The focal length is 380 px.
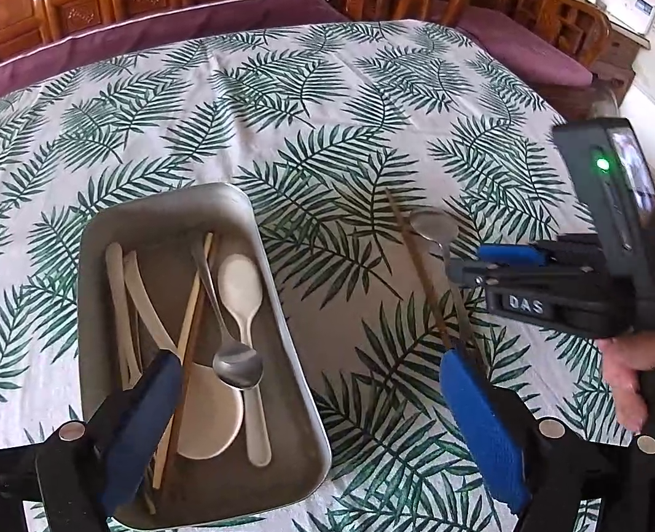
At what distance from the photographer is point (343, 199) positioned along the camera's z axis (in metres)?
0.328

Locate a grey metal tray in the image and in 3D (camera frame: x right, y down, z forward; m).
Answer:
(190, 215), at (-0.101, -0.037, 0.265)

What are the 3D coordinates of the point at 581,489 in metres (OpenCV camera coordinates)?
(0.050, 0.044, 0.052)

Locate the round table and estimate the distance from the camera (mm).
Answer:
(231, 101), 398 mm

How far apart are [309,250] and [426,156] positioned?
0.175 metres

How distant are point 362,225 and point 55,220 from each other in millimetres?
284

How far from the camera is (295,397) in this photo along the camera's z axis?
22.6 centimetres

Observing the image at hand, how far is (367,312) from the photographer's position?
0.269 metres

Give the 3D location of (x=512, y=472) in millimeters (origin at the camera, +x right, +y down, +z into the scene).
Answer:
(40, 44, 65)

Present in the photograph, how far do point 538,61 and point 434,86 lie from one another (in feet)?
2.276

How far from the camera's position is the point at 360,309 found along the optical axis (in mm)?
270

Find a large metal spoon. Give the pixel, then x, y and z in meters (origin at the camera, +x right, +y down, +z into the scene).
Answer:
(433,228), at (0.093, -0.032, 0.320)

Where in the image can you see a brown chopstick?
[417,264]

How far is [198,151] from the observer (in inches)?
13.73

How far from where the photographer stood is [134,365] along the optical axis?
0.213 metres

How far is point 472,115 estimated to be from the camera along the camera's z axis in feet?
1.438

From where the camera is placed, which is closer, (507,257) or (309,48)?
(507,257)

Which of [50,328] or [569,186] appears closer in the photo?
[50,328]

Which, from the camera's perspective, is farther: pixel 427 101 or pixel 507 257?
pixel 427 101

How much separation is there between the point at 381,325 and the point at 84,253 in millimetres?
211

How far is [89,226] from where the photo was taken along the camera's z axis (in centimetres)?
22.0
